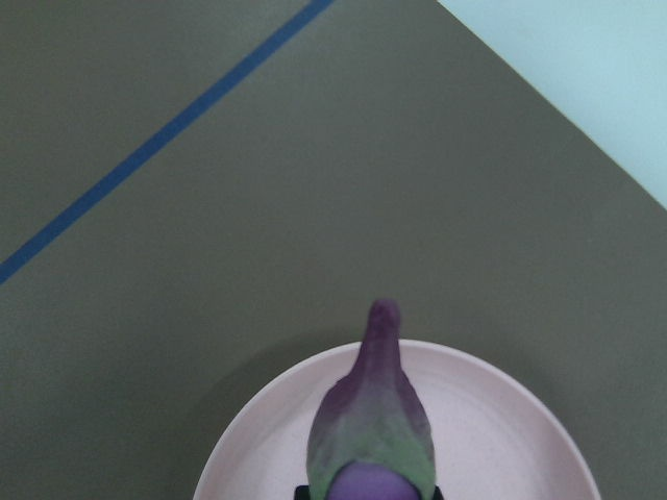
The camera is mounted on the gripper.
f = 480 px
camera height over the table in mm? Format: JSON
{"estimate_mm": 276}
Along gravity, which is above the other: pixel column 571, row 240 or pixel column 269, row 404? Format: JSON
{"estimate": "pixel column 269, row 404"}
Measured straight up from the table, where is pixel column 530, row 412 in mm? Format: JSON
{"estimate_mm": 18}
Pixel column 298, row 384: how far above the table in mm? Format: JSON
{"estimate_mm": 23}
